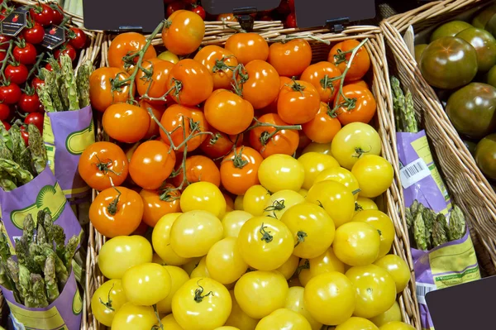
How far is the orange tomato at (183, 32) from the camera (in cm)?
61.0
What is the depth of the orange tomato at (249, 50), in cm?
61.8
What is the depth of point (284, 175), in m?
0.534
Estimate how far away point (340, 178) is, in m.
0.522
